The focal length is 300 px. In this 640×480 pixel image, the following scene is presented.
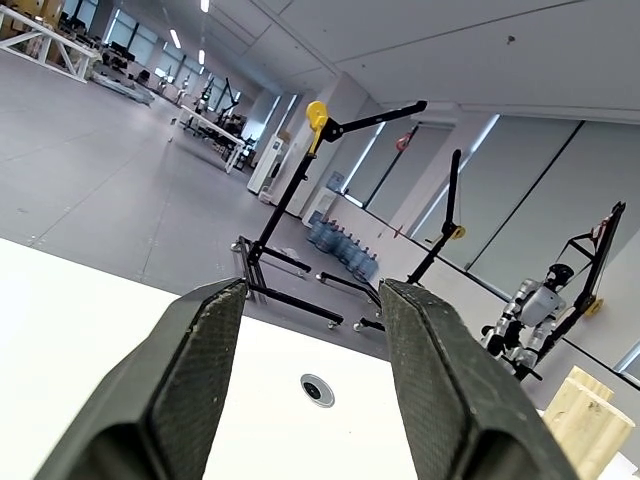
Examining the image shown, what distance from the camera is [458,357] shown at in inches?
2.42

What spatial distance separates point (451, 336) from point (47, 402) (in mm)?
313

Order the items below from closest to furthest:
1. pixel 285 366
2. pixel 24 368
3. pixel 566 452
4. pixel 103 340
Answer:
pixel 566 452 < pixel 24 368 < pixel 103 340 < pixel 285 366

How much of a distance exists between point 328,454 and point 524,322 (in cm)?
217.1

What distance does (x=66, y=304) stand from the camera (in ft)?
1.078

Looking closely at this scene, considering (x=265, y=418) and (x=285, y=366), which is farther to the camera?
(x=285, y=366)

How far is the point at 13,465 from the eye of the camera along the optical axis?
18.7cm

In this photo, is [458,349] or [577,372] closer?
[458,349]

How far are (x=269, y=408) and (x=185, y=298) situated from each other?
12.99 inches

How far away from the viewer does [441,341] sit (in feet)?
0.212

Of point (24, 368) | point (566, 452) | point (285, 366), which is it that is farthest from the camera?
point (285, 366)

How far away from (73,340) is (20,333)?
0.041 metres

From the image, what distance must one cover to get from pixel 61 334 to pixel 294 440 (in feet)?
0.859

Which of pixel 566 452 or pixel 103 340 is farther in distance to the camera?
pixel 103 340

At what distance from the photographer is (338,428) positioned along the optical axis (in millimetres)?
396

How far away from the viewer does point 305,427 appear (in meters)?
0.366

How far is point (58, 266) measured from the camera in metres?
0.370

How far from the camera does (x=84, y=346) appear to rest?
299mm

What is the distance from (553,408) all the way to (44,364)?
15.44 inches

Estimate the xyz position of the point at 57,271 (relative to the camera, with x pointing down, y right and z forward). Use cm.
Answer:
(1.2, -31.2, 36.1)

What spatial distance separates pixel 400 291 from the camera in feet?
0.278

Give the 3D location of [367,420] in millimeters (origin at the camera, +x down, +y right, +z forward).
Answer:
(232, 70, 445)

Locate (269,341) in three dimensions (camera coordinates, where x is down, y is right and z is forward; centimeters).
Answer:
(12.7, -8.0, 48.2)
